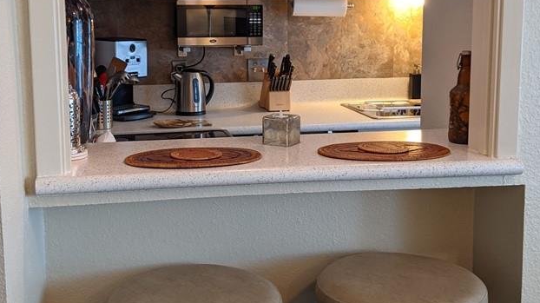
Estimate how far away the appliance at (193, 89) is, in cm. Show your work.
Edge pixels: (192, 67), (192, 116)
Actual size ~ 23.1 cm
Apparent size = 116 - 67 = 49 px
Focal length ~ 690 px
Depth = focal length * actual size / apparent size = 690 * 23.1 / 49 = 325.3 cm
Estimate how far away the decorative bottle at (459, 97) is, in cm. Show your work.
Edge pixels: (461, 52), (457, 144)
Actual size ~ 23.3 cm
Apparent size = sqrt((461 - 457)**2 + (144 - 52)**2) = 92 px
Depth = focal length * actual size / apparent size = 690 * 23.3 / 92 = 174.8 cm
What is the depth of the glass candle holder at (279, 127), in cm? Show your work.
Edge pixels: (261, 129), (300, 129)
Actual size ~ 9.8 cm
Apparent size = 300 - 261 = 39 px
Depth = focal length * actual size / apparent size = 690 * 9.8 / 39 = 173.4 cm
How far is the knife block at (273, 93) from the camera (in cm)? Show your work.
Edge pixels: (275, 76), (275, 112)
Actual size ~ 17.9 cm
Apparent size = 112 - 76 = 36 px
Depth = focal length * actual size / apparent size = 690 * 17.9 / 36 = 343.1 cm
